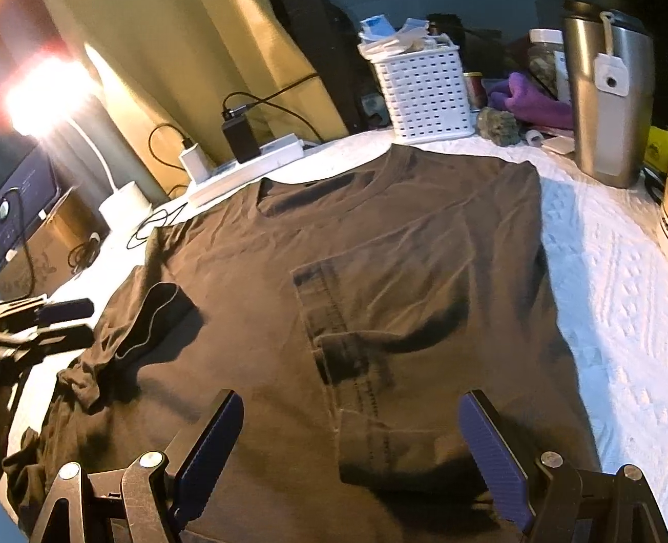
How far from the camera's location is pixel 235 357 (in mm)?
192

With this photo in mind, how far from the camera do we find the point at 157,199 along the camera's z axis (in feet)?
1.77

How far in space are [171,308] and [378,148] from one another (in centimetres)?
29.9

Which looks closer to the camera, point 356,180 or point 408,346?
point 408,346

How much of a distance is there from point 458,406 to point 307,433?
0.07 m

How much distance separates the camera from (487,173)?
238 millimetres

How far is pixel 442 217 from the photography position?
21.6cm

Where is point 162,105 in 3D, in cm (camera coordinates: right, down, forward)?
(-26.7, -26.6, 38.9)

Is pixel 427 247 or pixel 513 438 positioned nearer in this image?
pixel 513 438

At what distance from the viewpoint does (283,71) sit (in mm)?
371

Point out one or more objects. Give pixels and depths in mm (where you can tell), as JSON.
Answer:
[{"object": "white textured table cover", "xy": [625, 318]}, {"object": "power strip", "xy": [249, 167], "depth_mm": 432}, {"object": "white basket", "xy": [425, 93], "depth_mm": 306}, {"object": "steel tumbler", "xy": [610, 103]}, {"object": "lit desk lamp", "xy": [47, 93]}]

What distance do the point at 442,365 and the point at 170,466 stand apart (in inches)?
4.86

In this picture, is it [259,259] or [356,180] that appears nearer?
[259,259]

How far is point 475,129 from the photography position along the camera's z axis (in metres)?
0.33

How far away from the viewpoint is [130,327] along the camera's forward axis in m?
0.22

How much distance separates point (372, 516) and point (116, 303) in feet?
1.09

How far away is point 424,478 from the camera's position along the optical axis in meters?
0.09

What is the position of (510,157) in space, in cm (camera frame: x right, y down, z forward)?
(17.5, -12.1, 26.9)
